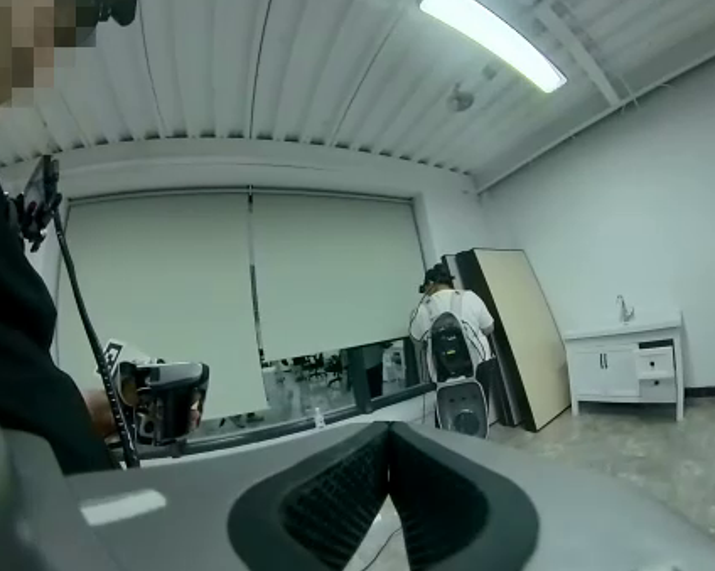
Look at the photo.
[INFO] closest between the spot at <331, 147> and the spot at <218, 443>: the spot at <218, 443>
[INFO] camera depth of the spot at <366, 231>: 268 cm
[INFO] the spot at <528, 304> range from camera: 231 cm
